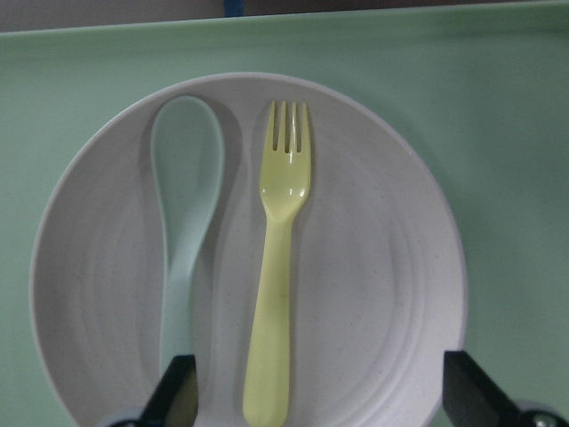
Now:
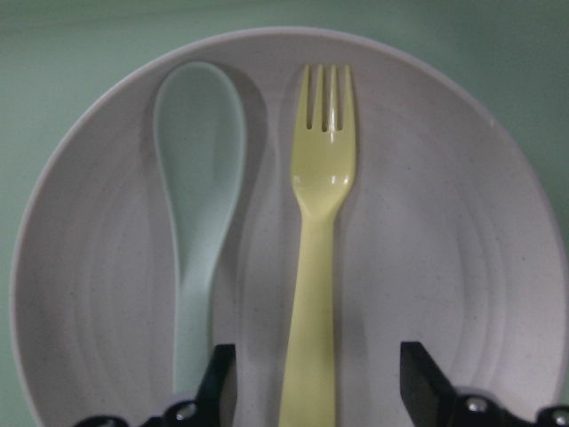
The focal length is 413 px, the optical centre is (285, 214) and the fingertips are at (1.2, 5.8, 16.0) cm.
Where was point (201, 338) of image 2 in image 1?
[183, 316]
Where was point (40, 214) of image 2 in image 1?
[57, 213]
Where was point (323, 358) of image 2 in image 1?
[280, 334]
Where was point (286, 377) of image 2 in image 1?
[251, 349]
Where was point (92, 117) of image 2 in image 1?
[103, 136]
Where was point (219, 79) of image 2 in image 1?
[204, 110]
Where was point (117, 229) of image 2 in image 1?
[118, 225]
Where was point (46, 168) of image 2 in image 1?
[64, 176]
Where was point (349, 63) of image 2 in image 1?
[306, 101]
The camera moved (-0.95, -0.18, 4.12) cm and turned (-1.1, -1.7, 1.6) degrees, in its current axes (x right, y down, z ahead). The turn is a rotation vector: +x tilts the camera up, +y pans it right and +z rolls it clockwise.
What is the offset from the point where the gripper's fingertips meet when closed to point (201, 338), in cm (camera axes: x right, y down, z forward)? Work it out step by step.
Same point in image 1: (183, 316)
Lens distortion: small
Corrected for the turn = (183, 316) rotated by (1.1, 1.7, -1.6) degrees = (199, 310)
Disparity in y = 310 - 338 = -28 px
Pixels from centre = 310 - 214 = 96 px
Depth = (focal length · move down - pixels from centre · move ahead) / disparity = (413 · (-0.18) - 96 · 4.12) / (-28) = (-74.34 - 395.52) / (-28) = -469.86 / (-28) = 16.8 cm
Right of the camera = (x - centre x) · depth / focal length = (201 - 285) · 16.8 / 413 = -3.4 cm
Down from the camera = (y - centre y) · depth / focal length = (338 - 214) · 16.8 / 413 = 5.0 cm
From the fingertips = (right, down, depth) - fingertips = (-3.4, 5.0, 16.8) - (1.2, 5.8, 16.0) = (-4.6, -0.8, 0.8) cm
Between the fingers? maybe
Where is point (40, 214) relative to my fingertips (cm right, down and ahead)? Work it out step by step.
Same point in image 1: (57, 213)
Lens distortion: small
Corrected for the turn = (57, 213) rotated by (1.1, 1.7, -1.6) degrees = (73, 211)
Disparity in x = 73 - 40 = 33 px
Pixels from centre = 73 - 285 = -212 px
Depth = (focal length · move right - pixels from centre · move ahead) / disparity = (413 · (-0.95) - (-212) · 4.12) / 33 = (-392.35 - (-873.44)) / 33 = 481.09 / 33 = 14.6 cm
Right of the camera = (x - centre x) · depth / focal length = (40 - 285) · 14.6 / 413 = -8.7 cm
Down from the camera = (y - centre y) · depth / focal length = (214 - 214) · 14.6 / 413 = 0.0 cm
From the fingertips = (right, down, depth) - fingertips = (-8.7, 0.0, 14.6) - (1.2, 5.8, 16.0) = (-9.9, -5.8, -1.4) cm
Between the fingers? no
